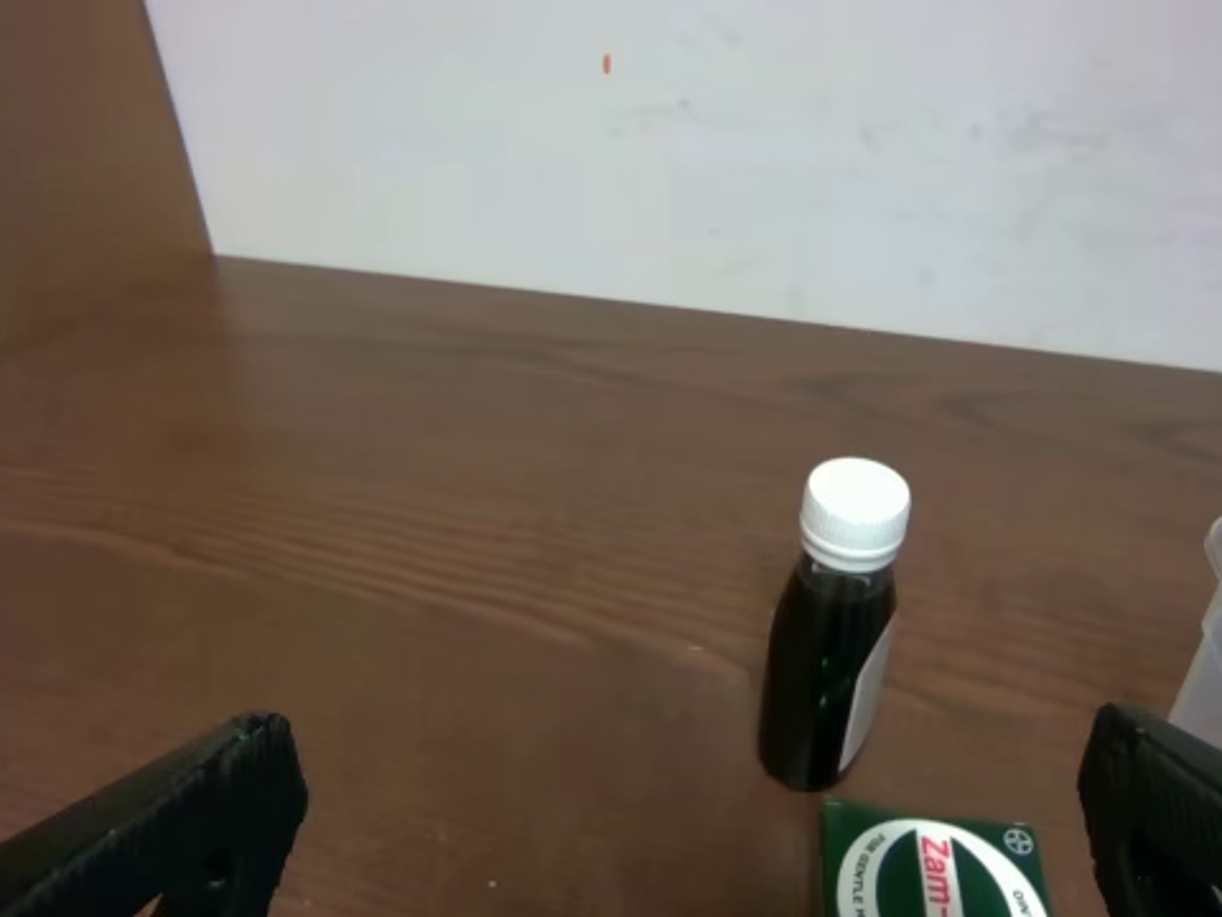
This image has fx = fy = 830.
The physical width of the dark bottle comes out to 1.3 inches.
The distance between the lens and the dark bottle is 9.6 inches.
The z-distance from the camera to the green Zam-Buk box is 9.0 inches.
